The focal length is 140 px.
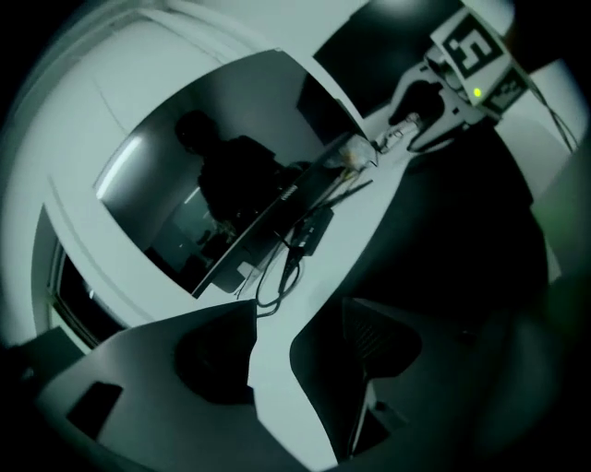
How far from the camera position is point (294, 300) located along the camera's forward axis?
0.219m

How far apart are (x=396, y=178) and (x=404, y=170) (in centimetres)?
3.1

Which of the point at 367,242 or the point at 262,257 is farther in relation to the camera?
the point at 262,257

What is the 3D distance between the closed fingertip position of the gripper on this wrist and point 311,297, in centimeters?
10.1

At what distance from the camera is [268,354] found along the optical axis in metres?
0.165

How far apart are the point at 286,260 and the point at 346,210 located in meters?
0.174

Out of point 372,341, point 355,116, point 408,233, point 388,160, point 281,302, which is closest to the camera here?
point 372,341

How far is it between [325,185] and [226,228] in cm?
32.7

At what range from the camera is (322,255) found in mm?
254

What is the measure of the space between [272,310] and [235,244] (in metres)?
0.145

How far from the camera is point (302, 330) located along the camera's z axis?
6.47 inches

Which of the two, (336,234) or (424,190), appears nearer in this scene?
(424,190)

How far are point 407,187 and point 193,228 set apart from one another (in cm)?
40.2

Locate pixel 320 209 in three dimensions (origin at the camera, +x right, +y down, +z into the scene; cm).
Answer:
(5.5, -6.1, 33.1)

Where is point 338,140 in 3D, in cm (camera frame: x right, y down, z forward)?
(10.5, -24.7, 31.8)

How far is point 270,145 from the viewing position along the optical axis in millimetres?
258

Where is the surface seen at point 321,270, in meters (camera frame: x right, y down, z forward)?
(0.040, 0.061, 0.230)

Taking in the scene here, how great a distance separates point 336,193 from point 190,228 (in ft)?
1.235

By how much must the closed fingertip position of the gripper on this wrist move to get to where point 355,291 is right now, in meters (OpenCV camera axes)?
(0.061, 0.016, 0.047)

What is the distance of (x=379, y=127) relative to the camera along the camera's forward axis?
0.531 m

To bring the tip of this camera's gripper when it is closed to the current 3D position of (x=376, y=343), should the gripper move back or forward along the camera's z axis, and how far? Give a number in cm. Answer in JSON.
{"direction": "back", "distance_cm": 5.9}

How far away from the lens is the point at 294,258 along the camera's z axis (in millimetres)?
277

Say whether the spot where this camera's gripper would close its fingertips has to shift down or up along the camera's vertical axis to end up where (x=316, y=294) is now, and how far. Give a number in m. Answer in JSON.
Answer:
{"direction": "down", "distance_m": 0.036}

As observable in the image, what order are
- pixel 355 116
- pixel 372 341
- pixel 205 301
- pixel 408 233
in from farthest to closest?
pixel 355 116
pixel 205 301
pixel 408 233
pixel 372 341

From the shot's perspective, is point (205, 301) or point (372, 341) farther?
point (205, 301)

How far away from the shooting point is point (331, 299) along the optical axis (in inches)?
6.82

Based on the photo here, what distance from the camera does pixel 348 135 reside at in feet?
1.074
